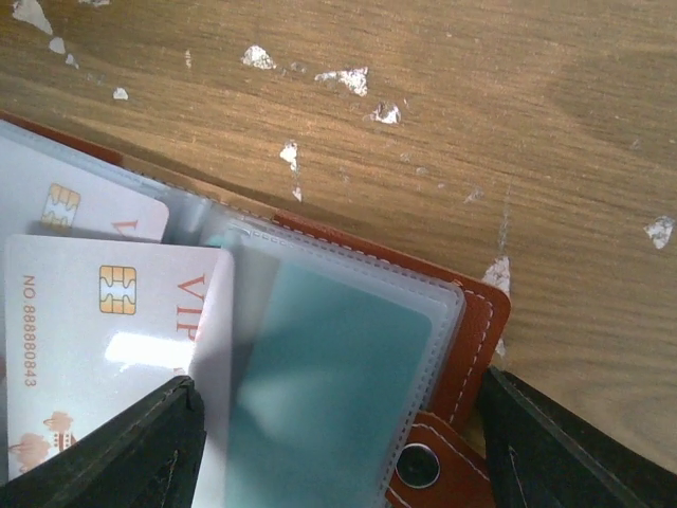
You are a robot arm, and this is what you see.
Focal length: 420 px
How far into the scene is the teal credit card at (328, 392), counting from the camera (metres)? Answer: Around 0.088 m.
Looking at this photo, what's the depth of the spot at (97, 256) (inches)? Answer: 3.6 in.
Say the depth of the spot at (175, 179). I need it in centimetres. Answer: Its depth is about 10.7 cm.
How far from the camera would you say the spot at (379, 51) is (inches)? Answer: It's roughly 3.9 in from the lens.
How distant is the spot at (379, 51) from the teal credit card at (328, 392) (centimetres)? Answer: They're about 8.0 cm apart.
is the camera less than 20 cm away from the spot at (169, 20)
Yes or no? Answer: yes
